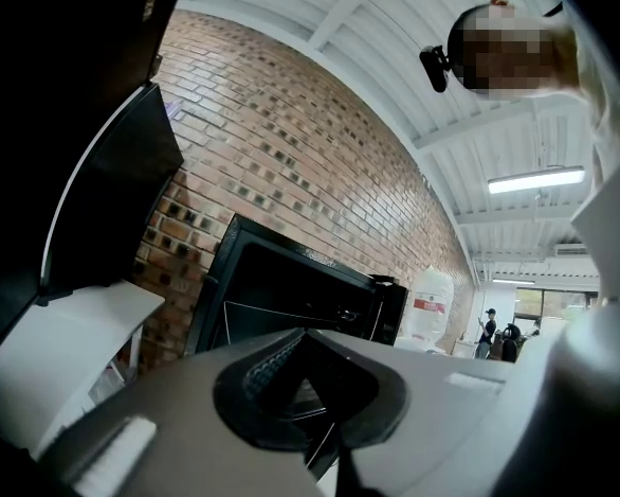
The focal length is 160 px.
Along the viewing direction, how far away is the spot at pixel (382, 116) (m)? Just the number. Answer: 1.129
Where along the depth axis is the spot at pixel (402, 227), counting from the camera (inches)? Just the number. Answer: 45.3
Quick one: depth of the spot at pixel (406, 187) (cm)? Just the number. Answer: 122.5
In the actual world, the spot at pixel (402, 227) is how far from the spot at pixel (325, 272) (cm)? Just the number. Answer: 111.7
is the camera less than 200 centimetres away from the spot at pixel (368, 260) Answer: yep
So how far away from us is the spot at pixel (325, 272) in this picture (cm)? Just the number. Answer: 30.3
